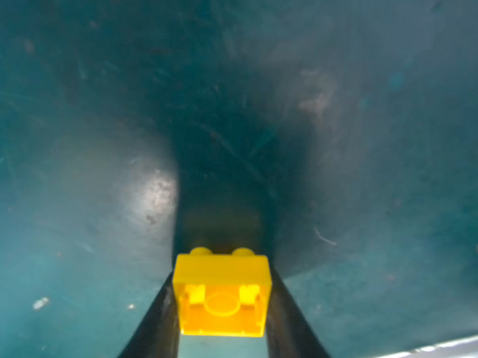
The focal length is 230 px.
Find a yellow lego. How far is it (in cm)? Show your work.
Position in the image: (221, 284)
Edge pixels: (174, 290), (270, 293)
Size in the image = √((270 − 174)² + (293 − 290)²) = 96 px
Actual size ≈ 3.2 cm
Depth = focal length × actual size / size in the image = 230 × 3.2 / 96 = 7.7 cm
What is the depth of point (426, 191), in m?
0.07
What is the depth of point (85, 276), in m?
0.10
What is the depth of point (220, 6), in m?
0.05
